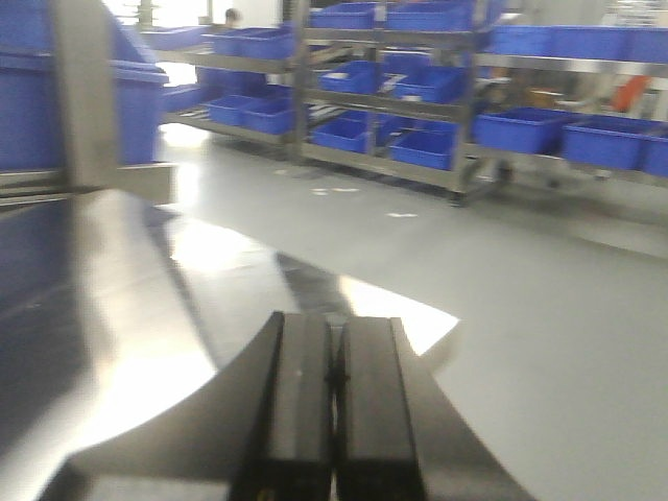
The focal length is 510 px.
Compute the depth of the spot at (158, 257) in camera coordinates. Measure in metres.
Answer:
0.490 metres
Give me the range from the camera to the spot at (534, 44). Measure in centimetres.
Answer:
273.1 centimetres
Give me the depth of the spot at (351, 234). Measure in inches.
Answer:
108.2 inches
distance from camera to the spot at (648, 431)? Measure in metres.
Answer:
1.418 metres
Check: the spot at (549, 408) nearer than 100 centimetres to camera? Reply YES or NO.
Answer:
NO
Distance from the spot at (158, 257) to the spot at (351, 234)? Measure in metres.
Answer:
2.280 metres
